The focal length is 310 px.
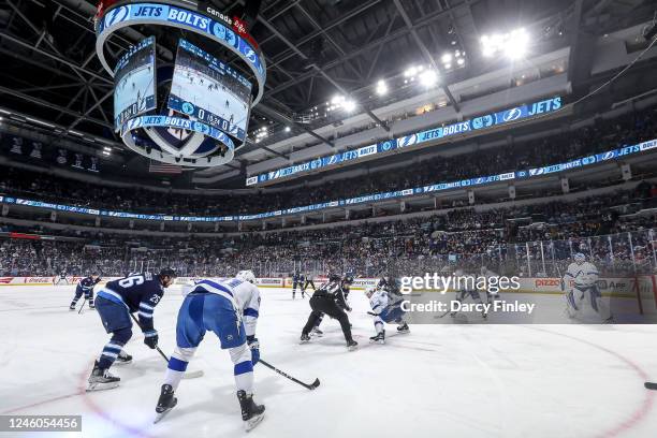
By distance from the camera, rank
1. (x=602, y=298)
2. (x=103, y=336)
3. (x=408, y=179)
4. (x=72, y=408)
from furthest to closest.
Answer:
(x=408, y=179) > (x=602, y=298) > (x=103, y=336) > (x=72, y=408)

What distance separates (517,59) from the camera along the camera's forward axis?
55.8ft

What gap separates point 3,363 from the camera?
15.0ft

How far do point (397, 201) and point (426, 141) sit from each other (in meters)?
12.3

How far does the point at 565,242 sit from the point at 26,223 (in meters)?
43.0

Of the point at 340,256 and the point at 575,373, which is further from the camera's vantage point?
the point at 340,256

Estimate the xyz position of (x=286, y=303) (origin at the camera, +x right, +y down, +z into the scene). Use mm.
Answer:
(-1826, 3629, 13547)

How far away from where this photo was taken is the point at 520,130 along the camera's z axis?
2498 cm

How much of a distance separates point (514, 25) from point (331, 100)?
33.0ft

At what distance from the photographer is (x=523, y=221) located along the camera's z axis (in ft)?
75.6

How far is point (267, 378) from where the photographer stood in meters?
4.05

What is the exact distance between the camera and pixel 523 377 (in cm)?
398

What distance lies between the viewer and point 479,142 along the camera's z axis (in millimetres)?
26719

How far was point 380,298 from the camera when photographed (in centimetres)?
637

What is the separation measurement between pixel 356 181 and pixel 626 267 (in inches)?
951

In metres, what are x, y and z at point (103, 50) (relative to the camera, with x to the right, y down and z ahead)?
(-7.93, -5.92, 11.09)

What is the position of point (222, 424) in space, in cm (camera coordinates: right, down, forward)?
(-94, 184, 281)

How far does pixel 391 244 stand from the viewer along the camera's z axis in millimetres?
27359

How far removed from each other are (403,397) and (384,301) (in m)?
3.00

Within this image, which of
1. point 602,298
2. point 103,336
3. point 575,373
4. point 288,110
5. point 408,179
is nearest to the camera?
point 575,373

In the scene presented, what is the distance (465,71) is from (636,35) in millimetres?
7290

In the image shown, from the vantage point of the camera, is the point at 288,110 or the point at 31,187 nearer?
the point at 288,110

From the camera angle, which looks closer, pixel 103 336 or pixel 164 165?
pixel 103 336
